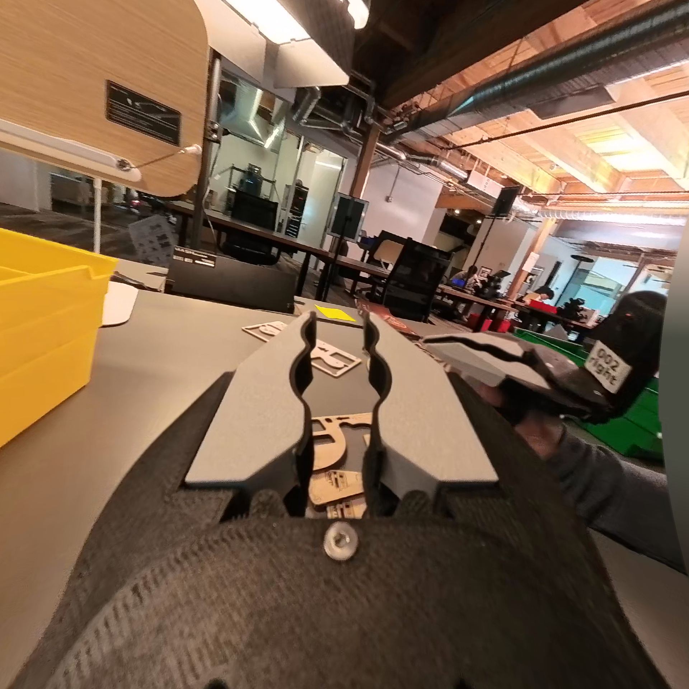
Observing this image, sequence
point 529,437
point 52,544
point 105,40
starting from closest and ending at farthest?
point 52,544
point 529,437
point 105,40

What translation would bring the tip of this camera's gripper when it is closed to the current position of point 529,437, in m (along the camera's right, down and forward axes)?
(0.165, 0.099, 0.106)

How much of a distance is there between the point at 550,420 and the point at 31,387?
1.241 ft

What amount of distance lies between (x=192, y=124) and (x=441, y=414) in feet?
1.495

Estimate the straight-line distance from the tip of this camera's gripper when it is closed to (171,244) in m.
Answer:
2.399

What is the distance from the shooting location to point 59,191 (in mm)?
4166

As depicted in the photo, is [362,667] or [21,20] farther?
[21,20]

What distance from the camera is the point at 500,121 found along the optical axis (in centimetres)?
433.2

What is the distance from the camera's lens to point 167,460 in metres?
0.067

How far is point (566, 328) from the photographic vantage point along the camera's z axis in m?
4.251

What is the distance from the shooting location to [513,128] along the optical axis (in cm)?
437.2

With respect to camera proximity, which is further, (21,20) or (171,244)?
(171,244)

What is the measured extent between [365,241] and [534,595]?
485.1 centimetres

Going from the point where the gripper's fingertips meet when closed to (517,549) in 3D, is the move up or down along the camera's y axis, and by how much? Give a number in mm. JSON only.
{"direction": "down", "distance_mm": 53}

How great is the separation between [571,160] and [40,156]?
6734 millimetres

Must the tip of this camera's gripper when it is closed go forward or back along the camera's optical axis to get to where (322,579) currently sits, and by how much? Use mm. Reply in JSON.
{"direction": "back", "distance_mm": 107}

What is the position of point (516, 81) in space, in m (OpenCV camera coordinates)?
(1.645, -2.509, 2.763)

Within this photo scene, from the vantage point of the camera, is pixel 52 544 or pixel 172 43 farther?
pixel 172 43

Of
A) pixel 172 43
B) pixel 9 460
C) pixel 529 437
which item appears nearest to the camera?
pixel 9 460

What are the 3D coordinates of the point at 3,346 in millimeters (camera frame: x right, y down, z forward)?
(-166, 1, 141)

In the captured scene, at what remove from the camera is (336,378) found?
375 mm

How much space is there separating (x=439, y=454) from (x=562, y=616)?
31 millimetres

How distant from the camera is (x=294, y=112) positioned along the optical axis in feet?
16.043

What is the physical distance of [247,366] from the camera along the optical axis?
0.097 metres

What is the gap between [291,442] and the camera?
72 millimetres

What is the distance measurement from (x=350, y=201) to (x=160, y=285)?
6.492ft

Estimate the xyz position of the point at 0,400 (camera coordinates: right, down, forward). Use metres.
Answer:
(-0.179, 0.029, 0.150)
